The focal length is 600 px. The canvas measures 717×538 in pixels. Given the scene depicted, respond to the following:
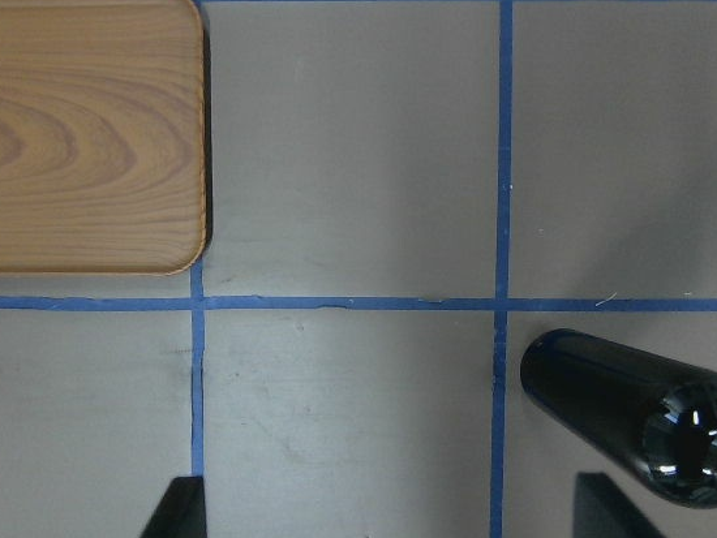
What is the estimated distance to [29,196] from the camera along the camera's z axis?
1.543 ft

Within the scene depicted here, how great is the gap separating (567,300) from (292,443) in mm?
247

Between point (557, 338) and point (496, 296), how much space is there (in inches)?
2.18

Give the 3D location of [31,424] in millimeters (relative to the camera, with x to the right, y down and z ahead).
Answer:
(-266, 127, 484)

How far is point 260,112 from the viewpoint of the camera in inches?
18.50

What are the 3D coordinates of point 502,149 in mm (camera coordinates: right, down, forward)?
(112, -93, 473)

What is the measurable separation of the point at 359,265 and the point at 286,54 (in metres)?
0.174

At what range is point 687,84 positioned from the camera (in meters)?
0.471

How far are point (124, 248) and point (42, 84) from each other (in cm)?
14.3

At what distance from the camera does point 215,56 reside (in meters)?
0.467

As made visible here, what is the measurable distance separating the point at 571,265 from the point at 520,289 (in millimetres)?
44

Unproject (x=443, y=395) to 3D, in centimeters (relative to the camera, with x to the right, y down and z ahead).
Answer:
(6.8, 10.1, 48.4)

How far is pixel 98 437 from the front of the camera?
48.4 cm

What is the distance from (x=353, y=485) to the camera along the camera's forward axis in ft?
1.601

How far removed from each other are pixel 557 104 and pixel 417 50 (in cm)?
11.6

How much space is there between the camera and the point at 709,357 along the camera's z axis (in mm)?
483

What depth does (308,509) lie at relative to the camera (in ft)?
1.604

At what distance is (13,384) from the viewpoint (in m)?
0.482
